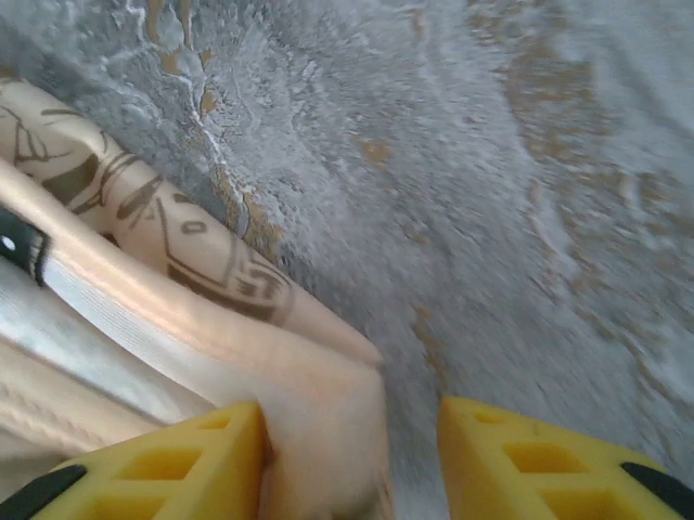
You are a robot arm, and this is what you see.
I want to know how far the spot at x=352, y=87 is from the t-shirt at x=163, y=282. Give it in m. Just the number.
0.072
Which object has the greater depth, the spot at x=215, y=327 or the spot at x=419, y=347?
spot at x=419, y=347
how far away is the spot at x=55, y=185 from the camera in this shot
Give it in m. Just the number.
0.099
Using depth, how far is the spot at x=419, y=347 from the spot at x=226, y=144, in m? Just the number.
0.077
